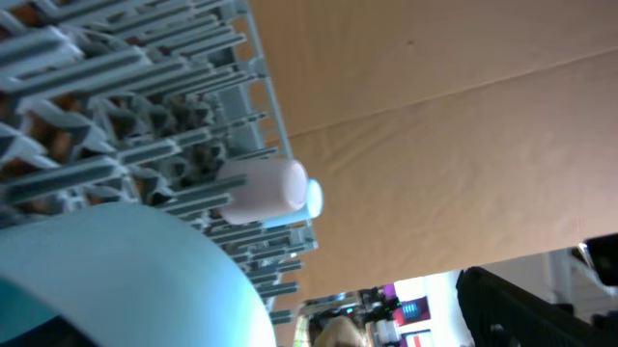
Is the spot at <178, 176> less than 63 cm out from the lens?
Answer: yes
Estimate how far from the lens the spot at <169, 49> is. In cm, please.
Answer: 37 cm
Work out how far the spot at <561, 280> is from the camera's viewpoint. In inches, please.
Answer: 118 in
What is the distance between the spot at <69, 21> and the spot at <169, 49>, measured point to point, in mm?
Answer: 148 mm
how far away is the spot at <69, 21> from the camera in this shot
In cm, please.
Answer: 23 cm
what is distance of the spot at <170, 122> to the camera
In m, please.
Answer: 0.32 m
